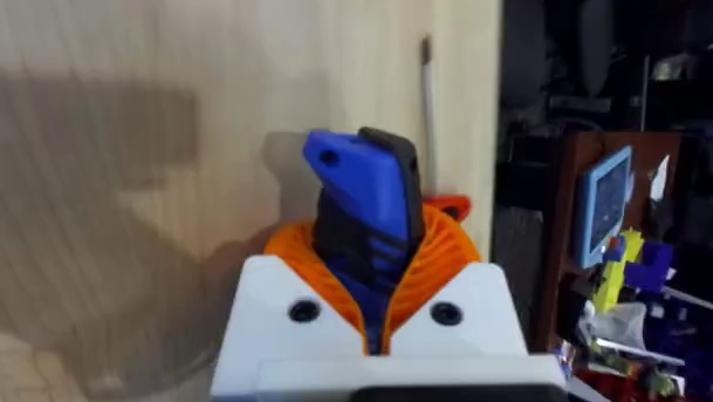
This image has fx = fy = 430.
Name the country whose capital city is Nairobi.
Nairobi is the capital of Kenya.
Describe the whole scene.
A gripper with white and orange fingers holds a blue and black object above a pale wood-grain surface. A tool with a thin metal shaft and a red handle lies just behind it. To the right is a dark, cluttered area with a light-blue framed object and assorted yellow, purple and clear items.
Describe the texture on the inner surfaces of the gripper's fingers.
Ridged, with curved parallel lines
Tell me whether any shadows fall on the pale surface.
Yes, on the left side
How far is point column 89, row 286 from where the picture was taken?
It's about 14.5 cm away.
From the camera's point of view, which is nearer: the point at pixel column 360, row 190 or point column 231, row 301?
The point at pixel column 360, row 190 is closer.
